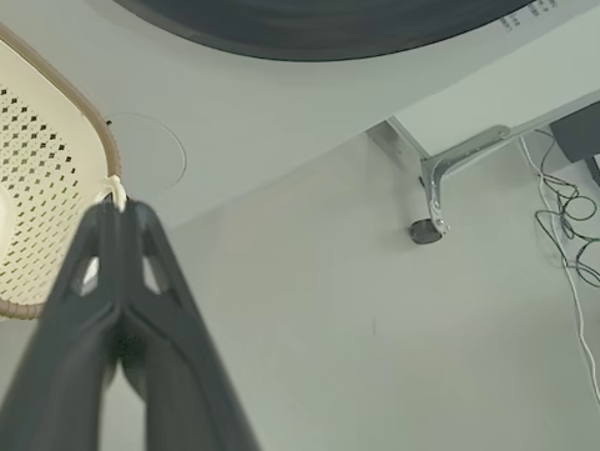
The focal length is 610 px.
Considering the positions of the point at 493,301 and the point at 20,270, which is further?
the point at 493,301

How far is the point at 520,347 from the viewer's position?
1.633m

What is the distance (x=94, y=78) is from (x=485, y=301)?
1.218 m

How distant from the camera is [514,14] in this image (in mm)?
499

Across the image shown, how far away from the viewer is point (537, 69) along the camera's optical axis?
1296 millimetres

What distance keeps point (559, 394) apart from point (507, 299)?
0.241m

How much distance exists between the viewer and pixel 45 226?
20.62 inches

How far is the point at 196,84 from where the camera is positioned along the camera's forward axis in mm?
565

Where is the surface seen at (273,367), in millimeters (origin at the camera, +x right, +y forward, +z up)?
(-38, 841, -181)

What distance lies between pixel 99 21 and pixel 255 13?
0.524 ft

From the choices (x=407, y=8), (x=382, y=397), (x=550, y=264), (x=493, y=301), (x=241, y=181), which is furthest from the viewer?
(x=550, y=264)

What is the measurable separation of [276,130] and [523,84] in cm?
86.3

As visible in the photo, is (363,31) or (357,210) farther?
(357,210)

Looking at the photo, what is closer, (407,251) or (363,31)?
(363,31)

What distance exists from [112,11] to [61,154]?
0.462 ft

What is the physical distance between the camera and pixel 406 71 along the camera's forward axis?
54.5 cm

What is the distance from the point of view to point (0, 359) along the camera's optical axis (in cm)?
51.5

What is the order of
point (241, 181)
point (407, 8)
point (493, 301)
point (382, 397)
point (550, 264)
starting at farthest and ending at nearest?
1. point (550, 264)
2. point (493, 301)
3. point (382, 397)
4. point (241, 181)
5. point (407, 8)

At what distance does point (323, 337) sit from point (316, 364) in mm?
53

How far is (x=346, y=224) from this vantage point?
1176 mm

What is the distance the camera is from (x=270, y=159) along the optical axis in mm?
627

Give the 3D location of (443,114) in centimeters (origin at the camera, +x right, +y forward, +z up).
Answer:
(28.6, 137.5, 23.2)

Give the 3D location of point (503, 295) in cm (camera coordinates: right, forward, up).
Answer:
(46.4, 170.2, -15.8)
